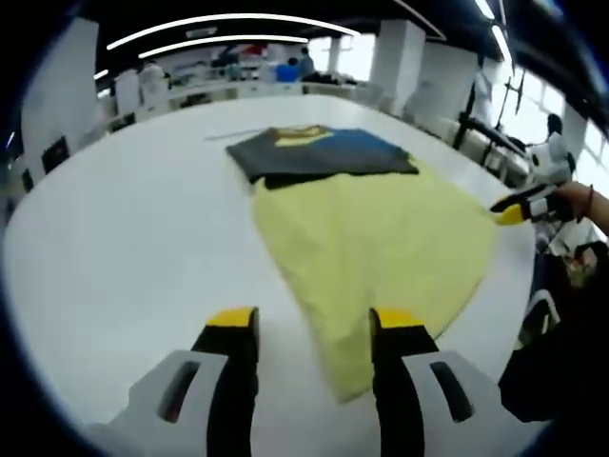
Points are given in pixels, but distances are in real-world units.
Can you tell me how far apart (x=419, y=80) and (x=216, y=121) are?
493.7 centimetres

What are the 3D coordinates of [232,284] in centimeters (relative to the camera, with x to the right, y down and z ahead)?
(-6.0, 4.4, 13.9)

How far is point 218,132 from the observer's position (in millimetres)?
387

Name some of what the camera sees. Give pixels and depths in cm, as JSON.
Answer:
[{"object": "thin pale strip", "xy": [233, 134], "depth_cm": 38.1}]

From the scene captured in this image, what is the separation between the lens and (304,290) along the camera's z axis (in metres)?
0.140

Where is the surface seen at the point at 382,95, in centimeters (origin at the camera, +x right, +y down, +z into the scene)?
(91.4, -170.3, 216.9)

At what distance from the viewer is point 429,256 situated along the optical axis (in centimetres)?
17.6

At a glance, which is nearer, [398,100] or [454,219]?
[454,219]

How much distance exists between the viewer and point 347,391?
0.089 m

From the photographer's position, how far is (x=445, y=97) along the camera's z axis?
300.6 cm

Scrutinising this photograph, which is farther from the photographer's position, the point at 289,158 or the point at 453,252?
the point at 289,158

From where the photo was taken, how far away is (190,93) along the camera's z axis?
1.515 m

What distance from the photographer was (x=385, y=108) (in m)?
2.974

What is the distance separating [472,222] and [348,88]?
2746 millimetres

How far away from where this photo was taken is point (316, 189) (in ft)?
0.773

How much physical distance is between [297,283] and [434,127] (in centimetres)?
489.9

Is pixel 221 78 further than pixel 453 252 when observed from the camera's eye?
Yes

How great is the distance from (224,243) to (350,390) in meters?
0.152
